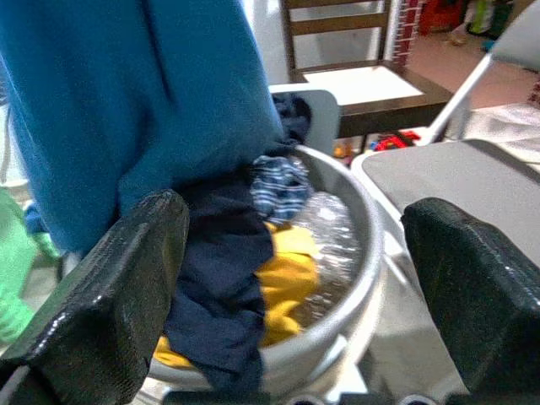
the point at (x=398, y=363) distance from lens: 885mm.
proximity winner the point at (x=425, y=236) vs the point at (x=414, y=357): The point at (x=425, y=236).
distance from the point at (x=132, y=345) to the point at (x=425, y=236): 76mm.
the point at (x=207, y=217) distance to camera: 261mm.
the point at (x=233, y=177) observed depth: 328mm.
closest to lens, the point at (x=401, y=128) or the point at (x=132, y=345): The point at (x=132, y=345).
